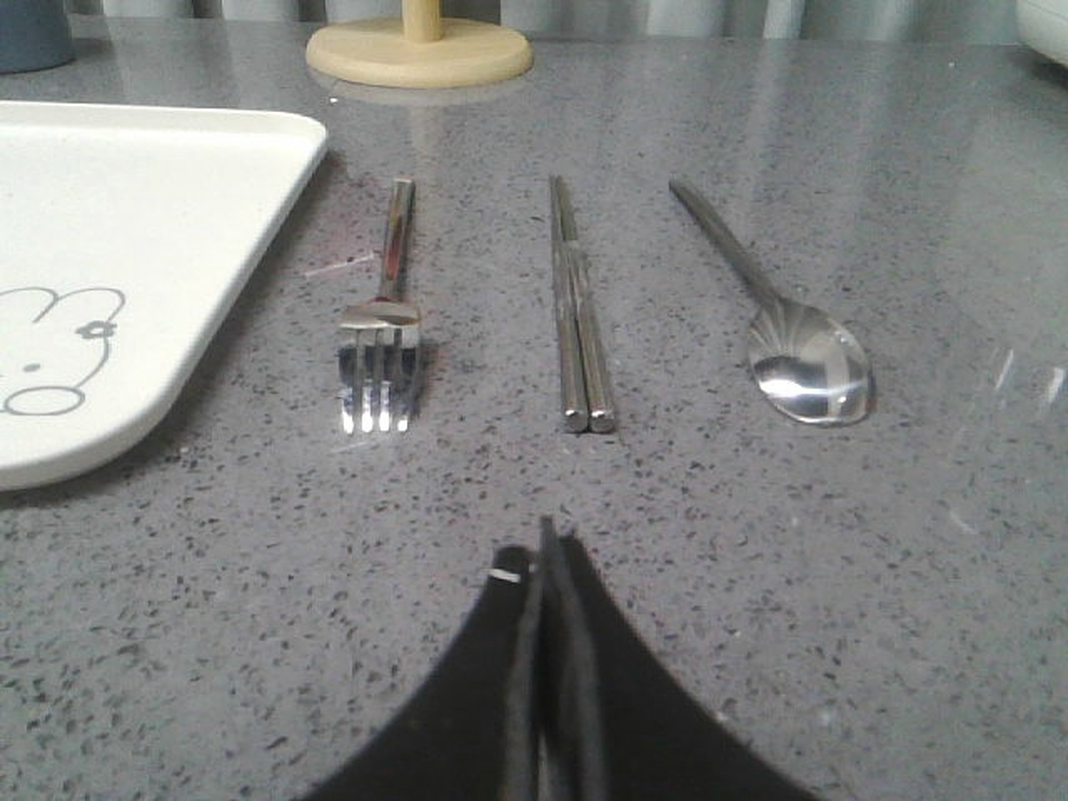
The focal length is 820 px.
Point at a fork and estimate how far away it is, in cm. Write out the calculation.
Pixel: (379, 359)
Opposite edges: (351, 306), (414, 306)
Size in pixels = 414 - 351 = 63 px
True size ≈ 1.8 cm
Depth = focal length × true size / size in pixels = 820 × 1.8 / 63 = 23.4 cm
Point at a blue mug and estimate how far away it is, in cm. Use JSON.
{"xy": [35, 29], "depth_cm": 49.2}
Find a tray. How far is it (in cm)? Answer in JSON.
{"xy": [142, 212], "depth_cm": 33.2}
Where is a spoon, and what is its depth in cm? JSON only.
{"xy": [810, 366], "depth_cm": 25.5}
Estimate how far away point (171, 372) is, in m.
0.22
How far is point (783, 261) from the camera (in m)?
0.32
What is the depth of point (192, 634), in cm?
16.8
